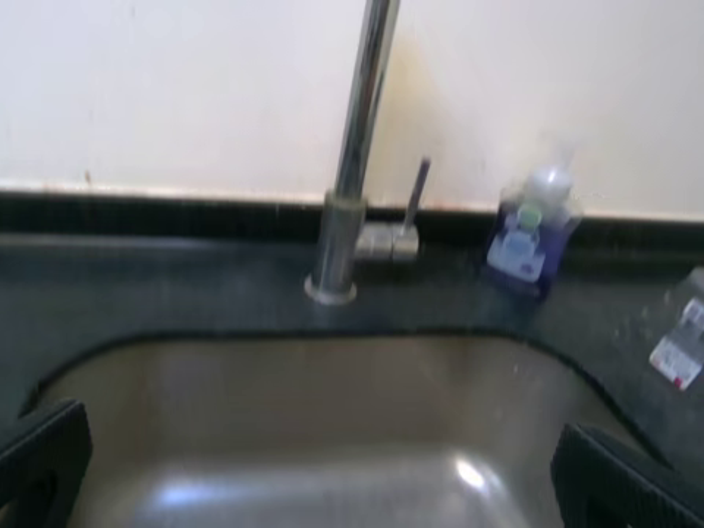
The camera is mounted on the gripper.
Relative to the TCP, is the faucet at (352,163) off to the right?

Yes.

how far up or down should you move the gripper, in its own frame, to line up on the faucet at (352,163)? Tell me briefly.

The gripper should go 33mm down.

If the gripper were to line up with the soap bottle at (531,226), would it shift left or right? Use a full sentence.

With respect to the fingers, the soap bottle at (531,226) is located on the right.

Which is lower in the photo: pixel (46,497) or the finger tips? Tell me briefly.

In the photo, pixel (46,497) appears lower than the finger tips.

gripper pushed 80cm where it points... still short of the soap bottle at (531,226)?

No.

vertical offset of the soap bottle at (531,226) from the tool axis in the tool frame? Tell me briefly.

Move the gripper 111mm down.

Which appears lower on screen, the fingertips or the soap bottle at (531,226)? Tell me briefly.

In the photo, the fingertips appear lower than the soap bottle at (531,226).

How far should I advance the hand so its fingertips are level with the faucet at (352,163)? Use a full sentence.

The approach depth from the fingertips to the faucet at (352,163) is about 312mm.

